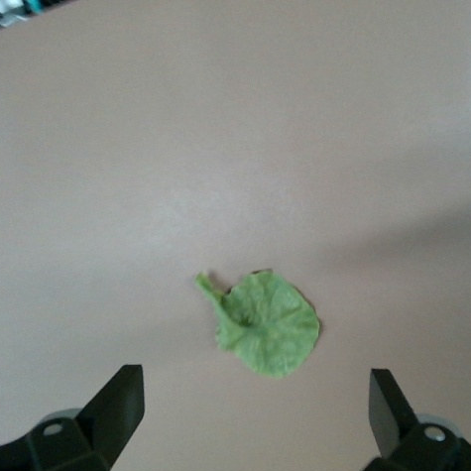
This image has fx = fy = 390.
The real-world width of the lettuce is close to 103 millimeters.
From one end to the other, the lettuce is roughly 146 millimeters.
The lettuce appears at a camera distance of 410 millimeters.
